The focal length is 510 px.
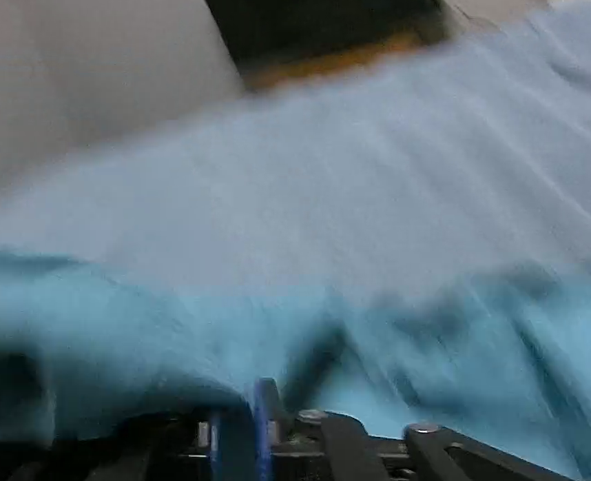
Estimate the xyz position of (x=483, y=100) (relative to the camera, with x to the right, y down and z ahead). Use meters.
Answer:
(0.221, -0.164, 0.575)

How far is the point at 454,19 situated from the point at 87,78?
1655 mm

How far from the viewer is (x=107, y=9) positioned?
2058 millimetres

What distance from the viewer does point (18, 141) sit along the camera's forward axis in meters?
2.146

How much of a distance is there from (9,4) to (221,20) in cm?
127.0

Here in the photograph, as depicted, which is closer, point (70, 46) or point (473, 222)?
point (473, 222)

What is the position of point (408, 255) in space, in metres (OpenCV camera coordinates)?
(0.078, 0.010, 0.360)

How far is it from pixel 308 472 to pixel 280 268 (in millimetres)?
311

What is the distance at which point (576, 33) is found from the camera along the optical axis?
625 millimetres

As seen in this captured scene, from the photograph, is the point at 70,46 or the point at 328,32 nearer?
the point at 328,32

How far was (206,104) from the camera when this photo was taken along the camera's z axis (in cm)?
213.5

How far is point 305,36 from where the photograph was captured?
1665mm

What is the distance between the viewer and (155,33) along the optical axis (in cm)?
204.4

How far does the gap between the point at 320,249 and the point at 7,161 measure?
2.156 m

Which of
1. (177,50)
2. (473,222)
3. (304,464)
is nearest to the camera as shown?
(304,464)

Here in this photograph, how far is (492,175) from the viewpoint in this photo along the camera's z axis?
42.4 centimetres

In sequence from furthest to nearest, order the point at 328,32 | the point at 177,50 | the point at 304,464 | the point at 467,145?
the point at 177,50 > the point at 328,32 > the point at 467,145 > the point at 304,464

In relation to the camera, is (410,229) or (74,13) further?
(74,13)

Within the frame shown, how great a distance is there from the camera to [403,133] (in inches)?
21.20

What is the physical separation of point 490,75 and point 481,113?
0.141 m

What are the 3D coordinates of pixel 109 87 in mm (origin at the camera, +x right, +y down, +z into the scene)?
(-842, -720, 2261)

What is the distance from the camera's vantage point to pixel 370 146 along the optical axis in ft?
1.678

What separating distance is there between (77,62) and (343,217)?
7.415 ft
